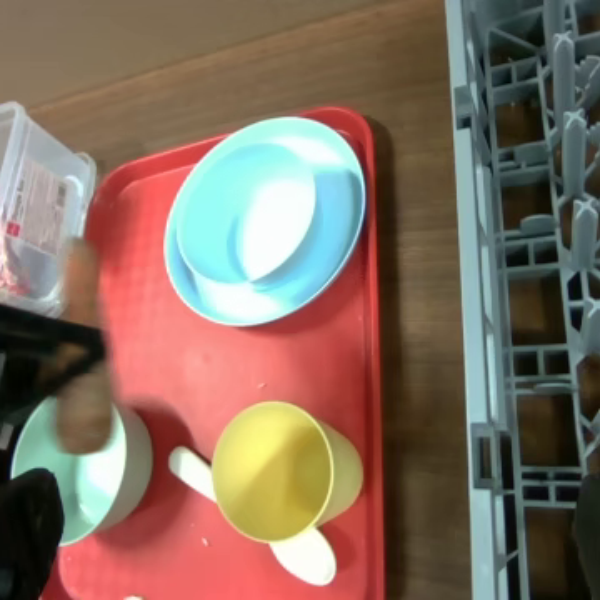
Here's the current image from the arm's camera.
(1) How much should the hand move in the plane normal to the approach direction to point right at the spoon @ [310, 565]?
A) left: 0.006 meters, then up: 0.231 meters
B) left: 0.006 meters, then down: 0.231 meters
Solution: B
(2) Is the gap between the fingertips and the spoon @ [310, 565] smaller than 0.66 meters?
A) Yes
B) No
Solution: A
